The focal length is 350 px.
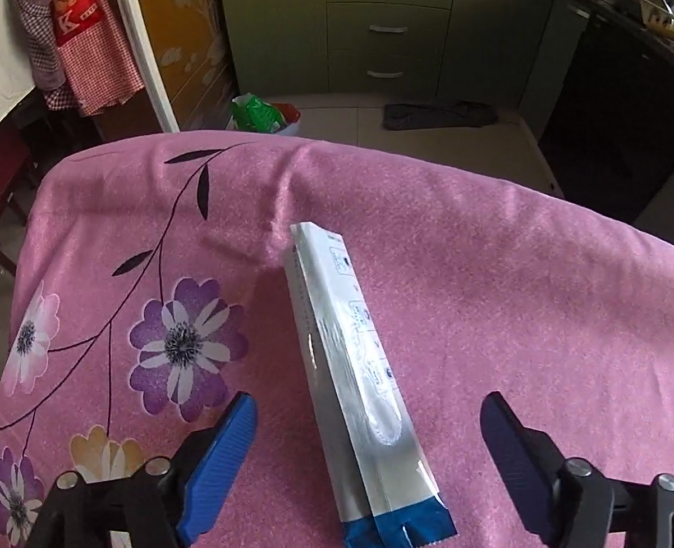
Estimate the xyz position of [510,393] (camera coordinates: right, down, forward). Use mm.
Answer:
(70, 47, 121)

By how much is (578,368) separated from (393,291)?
9.3 centimetres

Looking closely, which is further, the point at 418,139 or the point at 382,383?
the point at 418,139

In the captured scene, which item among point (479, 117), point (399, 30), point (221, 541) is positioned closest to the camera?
point (221, 541)

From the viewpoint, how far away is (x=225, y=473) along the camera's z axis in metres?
0.082

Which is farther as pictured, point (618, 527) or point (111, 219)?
point (111, 219)

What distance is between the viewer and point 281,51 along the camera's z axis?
3.907 ft

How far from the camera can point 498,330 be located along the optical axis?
13.6 centimetres

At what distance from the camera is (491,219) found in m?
0.140

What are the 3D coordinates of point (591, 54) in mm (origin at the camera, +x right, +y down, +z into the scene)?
(781, -745, 714)

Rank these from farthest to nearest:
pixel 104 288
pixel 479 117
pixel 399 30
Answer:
pixel 479 117
pixel 399 30
pixel 104 288

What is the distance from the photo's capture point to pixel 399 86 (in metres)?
1.314

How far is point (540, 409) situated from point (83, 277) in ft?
0.806

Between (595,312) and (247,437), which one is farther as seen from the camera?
(595,312)

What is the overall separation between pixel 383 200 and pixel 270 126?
107.0cm

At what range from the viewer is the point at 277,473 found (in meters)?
0.112

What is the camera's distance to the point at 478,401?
0.121 metres

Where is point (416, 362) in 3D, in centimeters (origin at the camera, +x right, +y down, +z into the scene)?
(3.1, 3.5, 13.1)

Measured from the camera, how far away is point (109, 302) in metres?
0.155

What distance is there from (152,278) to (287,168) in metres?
0.087

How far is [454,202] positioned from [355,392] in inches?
3.63

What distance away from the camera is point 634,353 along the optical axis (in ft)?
0.407

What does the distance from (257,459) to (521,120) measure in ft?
5.483
